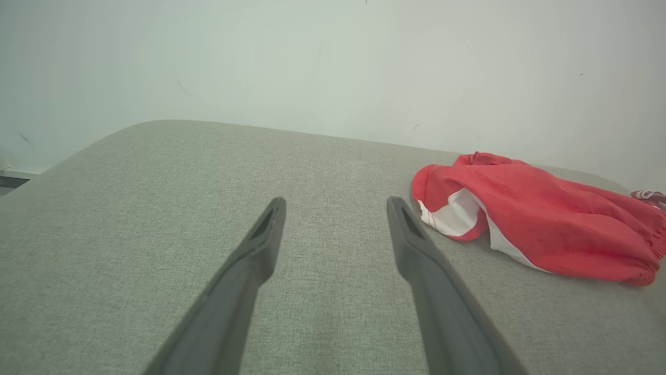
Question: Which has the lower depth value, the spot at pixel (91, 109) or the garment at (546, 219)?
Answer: Looks like the garment at (546, 219).

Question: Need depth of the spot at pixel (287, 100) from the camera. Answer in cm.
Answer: Depth: 60.7 cm.

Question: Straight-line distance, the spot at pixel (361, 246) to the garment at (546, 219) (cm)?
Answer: They're about 17.4 cm apart.

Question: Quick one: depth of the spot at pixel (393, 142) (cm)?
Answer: I'd estimate 67.2 cm.

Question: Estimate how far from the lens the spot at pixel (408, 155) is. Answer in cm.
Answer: Around 43.0 cm.

